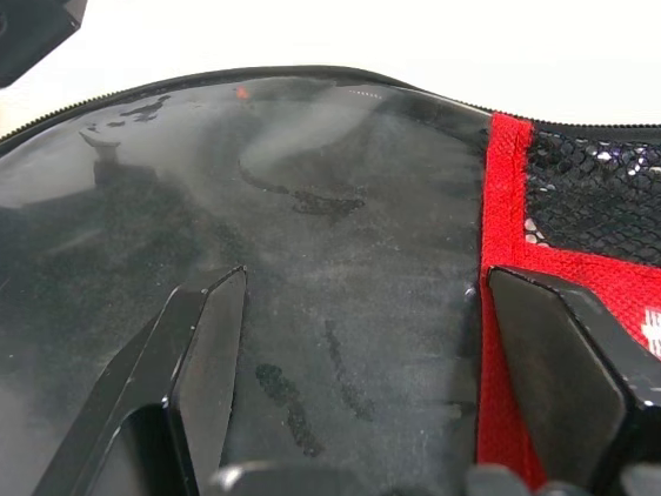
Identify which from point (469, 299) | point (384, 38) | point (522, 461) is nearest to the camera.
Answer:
point (522, 461)

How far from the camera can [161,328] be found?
2.84 inches

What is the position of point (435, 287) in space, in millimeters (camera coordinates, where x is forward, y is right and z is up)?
(111, 25, -9)

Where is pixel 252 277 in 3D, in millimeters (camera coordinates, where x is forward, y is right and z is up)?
(114, -19, -7)

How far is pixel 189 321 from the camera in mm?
73

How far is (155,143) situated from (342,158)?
0.059 meters

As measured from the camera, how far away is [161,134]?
147 millimetres

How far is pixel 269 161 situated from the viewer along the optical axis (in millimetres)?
139

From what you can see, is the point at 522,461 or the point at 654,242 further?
the point at 654,242

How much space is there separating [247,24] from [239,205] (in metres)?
0.127

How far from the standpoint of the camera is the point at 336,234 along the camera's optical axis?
0.122 m

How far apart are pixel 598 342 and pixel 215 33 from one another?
0.202 metres

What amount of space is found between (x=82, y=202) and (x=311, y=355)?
0.264ft

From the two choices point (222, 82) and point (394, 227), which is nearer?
point (394, 227)

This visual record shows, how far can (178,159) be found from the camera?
14.1 centimetres

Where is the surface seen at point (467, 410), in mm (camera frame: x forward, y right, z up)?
(93, 27, -33)

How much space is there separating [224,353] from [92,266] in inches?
2.07

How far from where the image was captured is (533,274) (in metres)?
0.095

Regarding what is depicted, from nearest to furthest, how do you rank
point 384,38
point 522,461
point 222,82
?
point 522,461 < point 222,82 < point 384,38

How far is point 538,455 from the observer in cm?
8.3

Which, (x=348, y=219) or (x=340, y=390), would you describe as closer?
(x=340, y=390)

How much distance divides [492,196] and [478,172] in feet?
0.036

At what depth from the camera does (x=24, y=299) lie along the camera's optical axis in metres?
0.112
